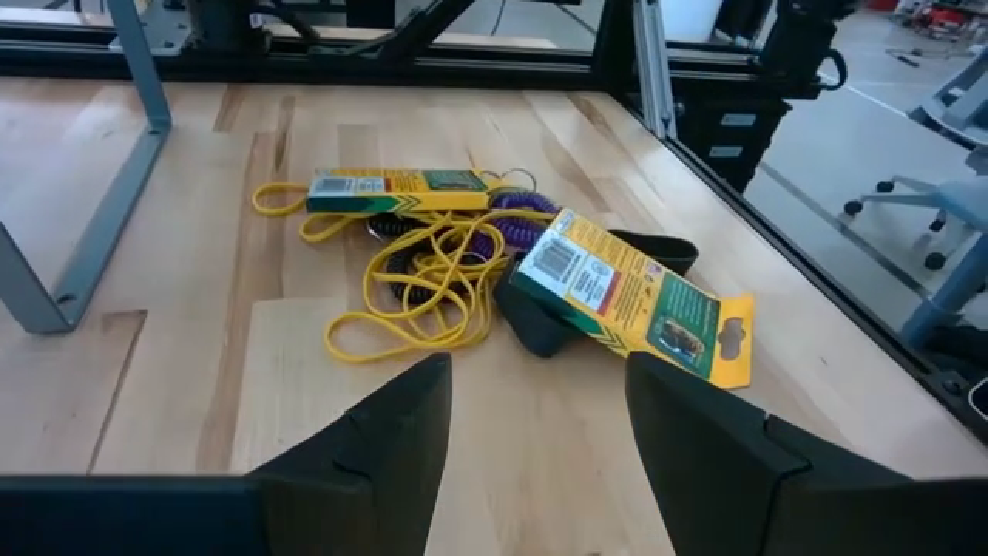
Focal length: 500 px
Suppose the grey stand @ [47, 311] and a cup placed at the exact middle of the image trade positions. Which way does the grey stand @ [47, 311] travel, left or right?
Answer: right
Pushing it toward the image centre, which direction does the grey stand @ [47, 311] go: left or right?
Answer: right
